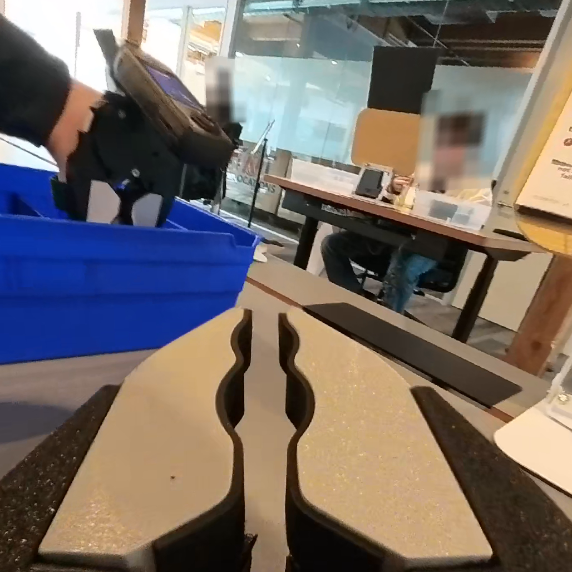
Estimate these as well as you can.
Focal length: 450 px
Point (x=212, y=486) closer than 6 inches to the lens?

Yes.

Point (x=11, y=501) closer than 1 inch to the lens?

No.

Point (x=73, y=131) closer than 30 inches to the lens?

Yes.

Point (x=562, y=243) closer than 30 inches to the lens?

Yes.

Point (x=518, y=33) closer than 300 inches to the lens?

Yes.

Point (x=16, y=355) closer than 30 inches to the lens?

Yes.

